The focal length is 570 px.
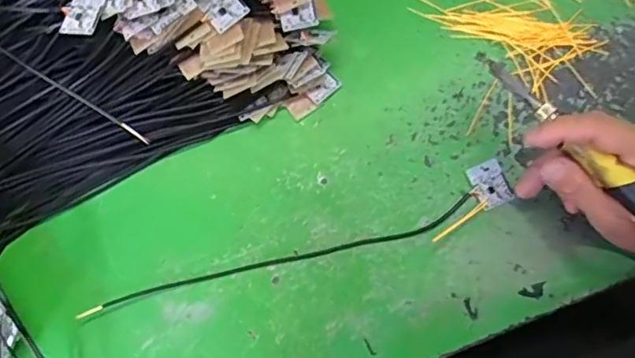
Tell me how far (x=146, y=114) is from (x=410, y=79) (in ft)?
0.635

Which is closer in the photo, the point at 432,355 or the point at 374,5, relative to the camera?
the point at 432,355

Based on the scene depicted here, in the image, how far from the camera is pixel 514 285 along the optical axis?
1.293 feet

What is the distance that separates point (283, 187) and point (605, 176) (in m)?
0.208

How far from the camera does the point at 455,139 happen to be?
1.351 feet

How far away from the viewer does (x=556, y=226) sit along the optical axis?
400 mm

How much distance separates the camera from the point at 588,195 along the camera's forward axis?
1.134 ft

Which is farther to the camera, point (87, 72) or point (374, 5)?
point (374, 5)

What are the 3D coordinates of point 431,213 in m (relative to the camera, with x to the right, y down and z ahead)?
(0.081, 0.024, 0.403)

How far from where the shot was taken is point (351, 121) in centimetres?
41.7

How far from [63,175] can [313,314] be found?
7.92 inches

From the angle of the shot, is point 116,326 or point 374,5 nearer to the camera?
point 116,326

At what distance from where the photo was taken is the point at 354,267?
397 millimetres

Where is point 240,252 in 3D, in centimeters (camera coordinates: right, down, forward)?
(-5.4, 5.2, 40.0)

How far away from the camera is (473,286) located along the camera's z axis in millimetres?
394

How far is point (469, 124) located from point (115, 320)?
0.285m

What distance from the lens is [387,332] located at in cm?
38.9

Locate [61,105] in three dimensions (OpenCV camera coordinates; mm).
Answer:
(-178, -51, 395)

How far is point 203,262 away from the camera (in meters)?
0.399

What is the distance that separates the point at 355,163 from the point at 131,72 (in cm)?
16.9

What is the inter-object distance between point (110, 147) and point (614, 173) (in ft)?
1.073
